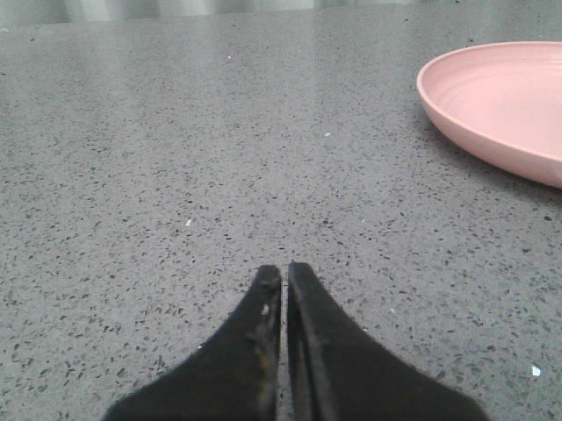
Looking through the camera, the point at (298, 369) is about 9 centimeters away.
Between the point at (313, 238) and the point at (27, 142), the object deeper in the scene is the point at (27, 142).
The depth of the point at (266, 271) is 11 centimeters.
The point at (500, 96) is at a depth of 32 centimeters.
In this image, the depth of the point at (545, 231) is roughly 20 centimeters.
The estimated depth of the point at (140, 309) from the camera is 17 centimeters.
